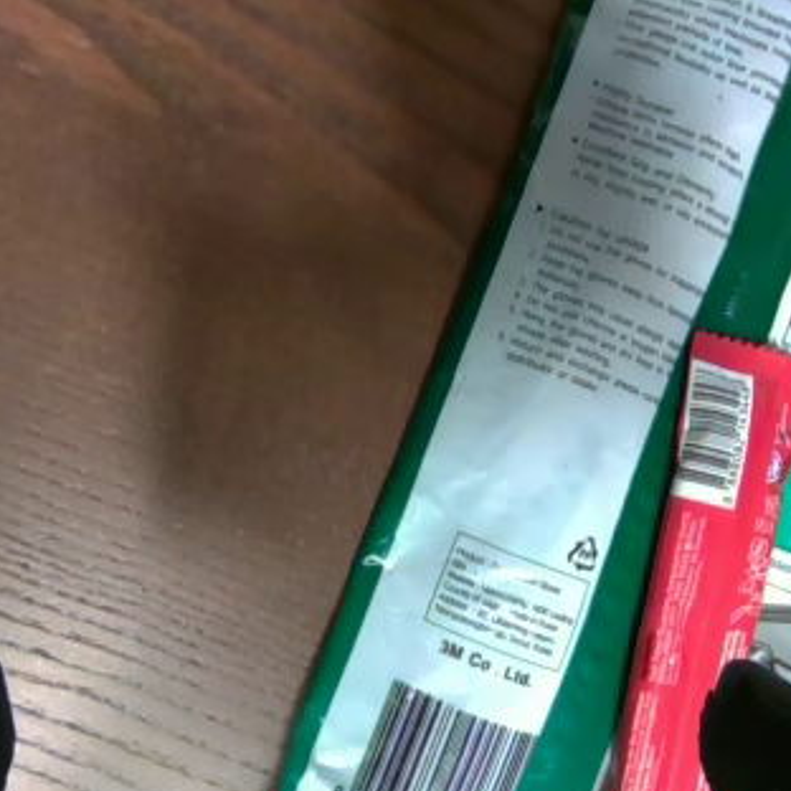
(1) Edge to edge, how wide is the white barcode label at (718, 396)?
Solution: About 0.015m.
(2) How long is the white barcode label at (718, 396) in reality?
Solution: About 0.032m.
